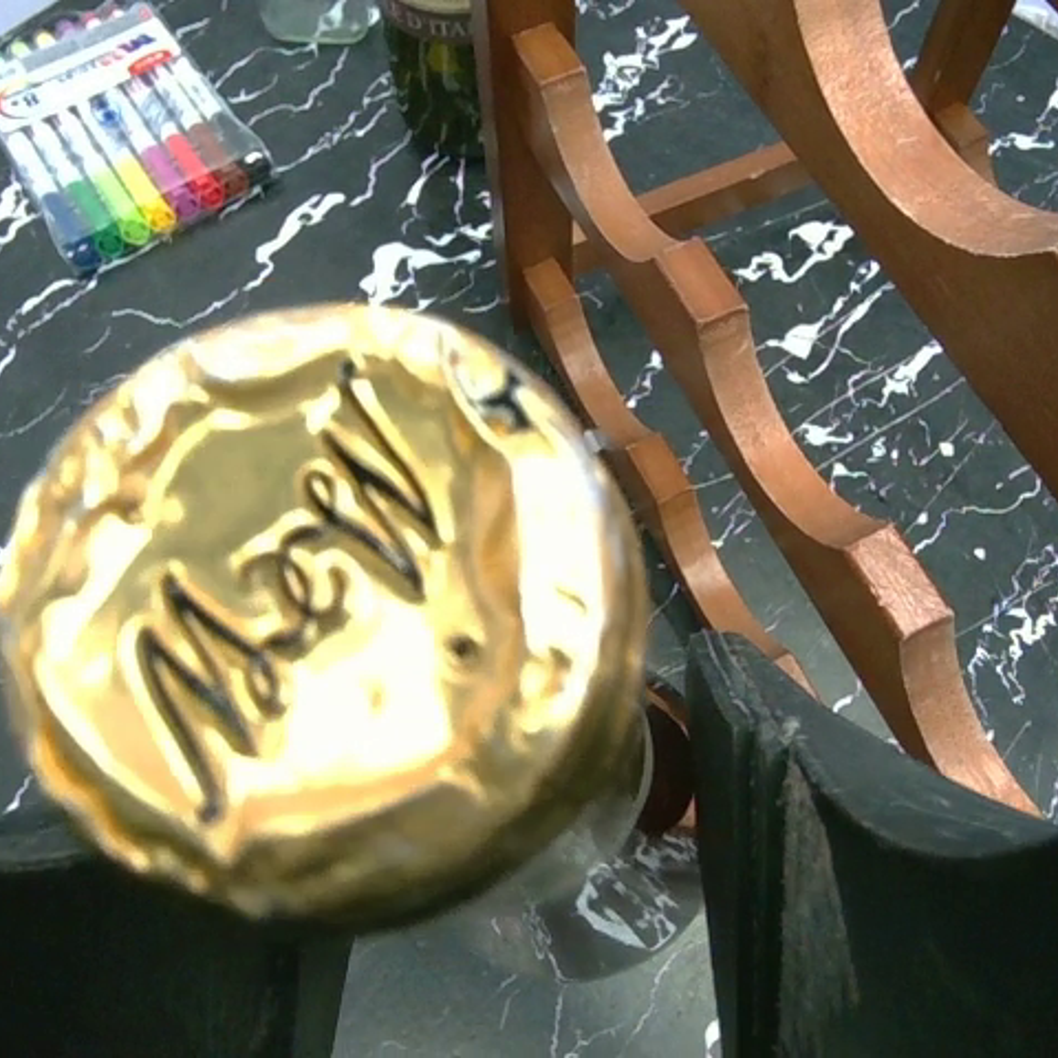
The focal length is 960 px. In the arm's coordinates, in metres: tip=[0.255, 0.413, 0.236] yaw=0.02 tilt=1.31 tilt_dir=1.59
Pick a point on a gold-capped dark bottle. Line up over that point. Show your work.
Gold-capped dark bottle: pixel (322, 611)
Going straight down, the gripper lands at: (544, 652)
Gap right in the picture ≈ -0.011 m
Gap up in the picture ≈ -0.023 m, after correcting for the viewing angle (in raw pixels, the point is above the landing spot)
Picture right, in the arm's axes = (cos(yaw), sin(yaw)) = (cos(0.02), sin(0.02)) = (1.000, 0.020)
Picture up, in the arm's axes = (-sin(yaw), cos(yaw)) = (-0.020, 1.000)
Move = gap right · picture right + gap up · picture up = -0.011 · (1.000, 0.020) + (-0.023) · (-0.020, 1.000) = (-0.011, -0.023) m
Target = tip + move = (0.255, 0.413) + (-0.011, -0.023) = (0.244, 0.390) m
Distance to move = √((-0.011)² + (-0.023)²) = 0.025 m
Lined up before the move (within 0.02 m)? 0.025 ≥ 0.02, so no
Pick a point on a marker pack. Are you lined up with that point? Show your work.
Marker pack: pixel (135, 155)
Going straight down, the gripper lands at: (544, 652)
Gap right in the picture ≈ -0.204 m
Gap up in the picture ≈ 0.307 m
Picture right, in the arm's axes = (cos(yaw), sin(yaw)) = (cos(0.02), sin(0.02)) = (1.000, 0.020)
Picture up, in the arm's axes = (-sin(yaw), cos(yaw)) = (-0.020, 1.000)
Move = gap right · picture right + gap up · picture up = -0.204 · (1.000, 0.020) + 0.307 · (-0.020, 1.000) = (-0.210, 0.303) m
Target = tip + move = (0.255, 0.413) + (-0.210, 0.303) = (0.045, 0.716) m
Distance to move = √((-0.210)² + 0.303²) = 0.369 m
Lined up (within 0.02 m)? 0.369 ≥ 0.02, so no
